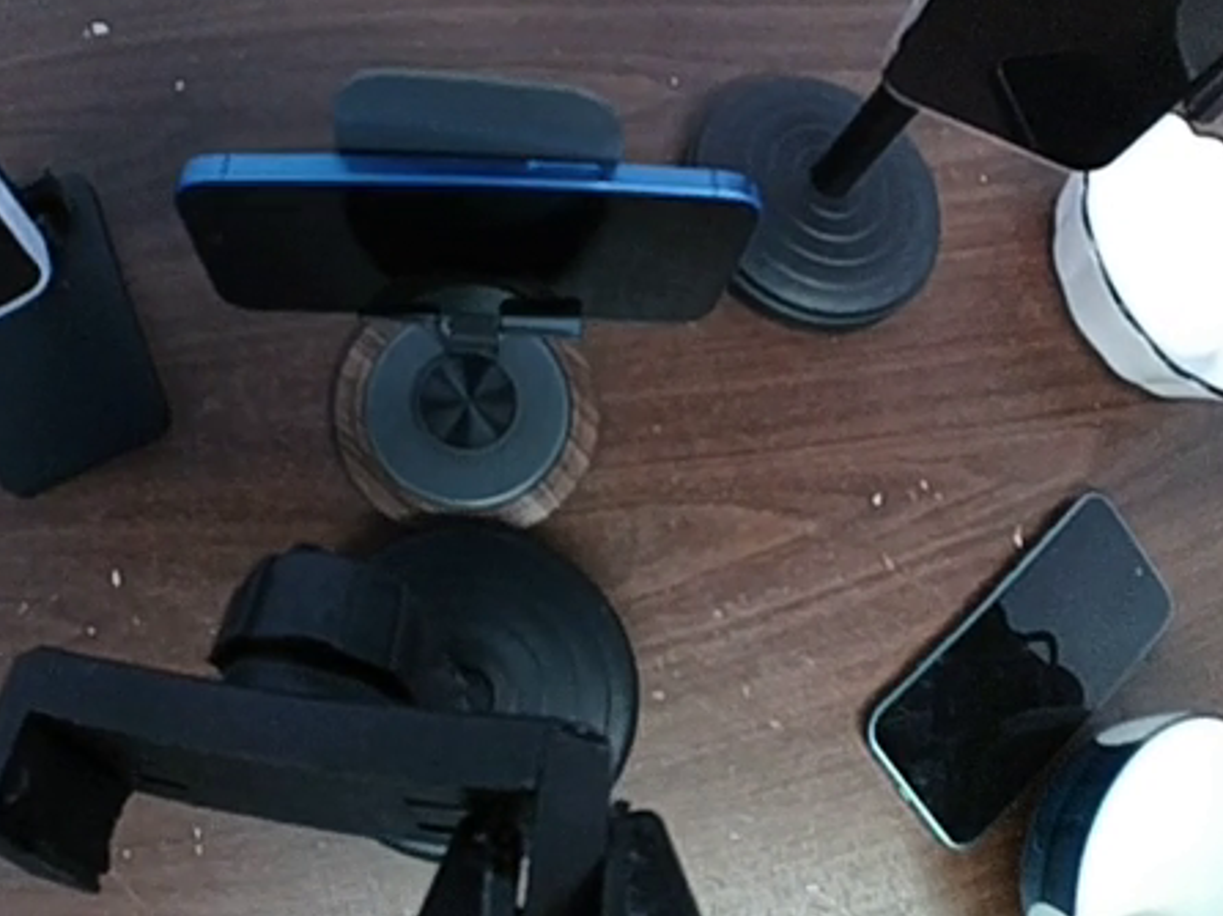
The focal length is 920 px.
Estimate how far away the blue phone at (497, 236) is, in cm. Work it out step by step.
True size ≈ 14.5 cm
Edges: (186, 230), (746, 242)
Size in the image = √((746 − 186)² + (242 − 230)²) = 560 px
Depth = focal length × true size ÷ size in the image = 920 × 14.5 ÷ 560 = 23.8 cm
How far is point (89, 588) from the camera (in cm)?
29.6
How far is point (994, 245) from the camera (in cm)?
37.4
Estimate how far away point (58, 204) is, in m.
0.321
